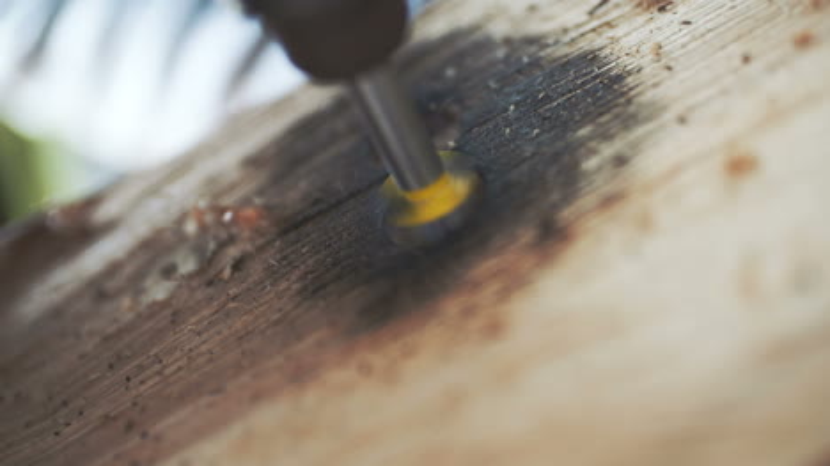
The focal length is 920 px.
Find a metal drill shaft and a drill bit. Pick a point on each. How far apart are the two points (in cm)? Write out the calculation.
Metal drill shaft: pixel (396, 130), depth ~ 14.3 cm
Drill bit: pixel (414, 165), depth ~ 14.7 cm
Gap across the image ~ 0.6 cm
Depth gap = 14.7 - 14.3 = 0.4 cm
Total distance = sqrt(gap across the image**2 + depth gap**2) = sqrt(0.6**2 + 0.4**2) = 0.7 cm
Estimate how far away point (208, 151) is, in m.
0.201
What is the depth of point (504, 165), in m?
0.152
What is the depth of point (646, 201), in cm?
13.3
